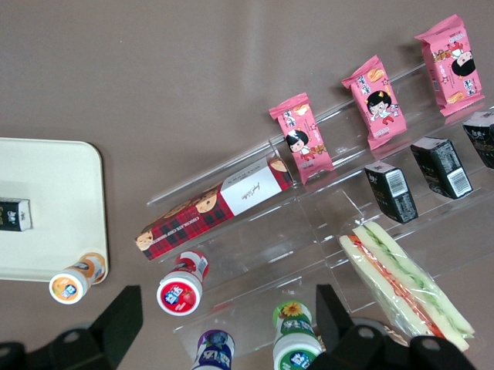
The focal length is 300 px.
> In the gripper's camera frame: up or down to point at the pink packets located at (301, 139)?
A) up B) down
A)
> Does the end effector need a leftward or rightward shift to align with the pink packets located at (301, 139)?
A) left B) right
B)
> The sandwich located at (405, 281): left or right of the hand?
A) right B) left
A)
> Along the tool's pointing axis, how far past the tip is the pink packets located at (301, 139)?
A) 28.7 centimeters B) 6.3 centimeters C) 17.3 centimeters D) 10.5 centimeters
A)
> If we only count the gripper's forward direction, how far is the sandwich located at (405, 281) from the fingertips?
A) 14.9 centimeters B) 21.1 centimeters
A)
